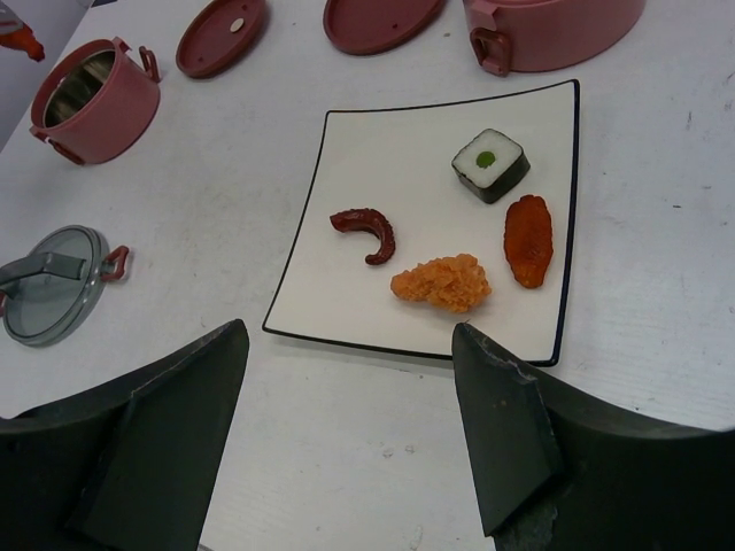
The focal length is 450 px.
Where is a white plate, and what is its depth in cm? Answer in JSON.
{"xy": [384, 161], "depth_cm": 39.3}
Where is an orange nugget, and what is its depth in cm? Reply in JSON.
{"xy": [530, 247], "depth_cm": 29.0}
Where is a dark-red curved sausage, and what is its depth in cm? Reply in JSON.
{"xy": [369, 220], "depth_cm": 35.5}
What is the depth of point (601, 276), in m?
0.29
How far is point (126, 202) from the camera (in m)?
0.53
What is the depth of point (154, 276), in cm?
45.9
